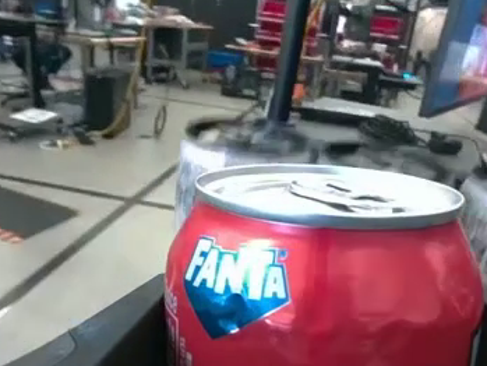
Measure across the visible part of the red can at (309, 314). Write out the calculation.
Actual size: about 5.7 cm
Edges: (166, 314), (480, 314)
Size in the image = 480 - 166 = 314 px
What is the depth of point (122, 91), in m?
4.15
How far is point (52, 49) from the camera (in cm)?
399.0
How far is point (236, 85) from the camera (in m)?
6.02
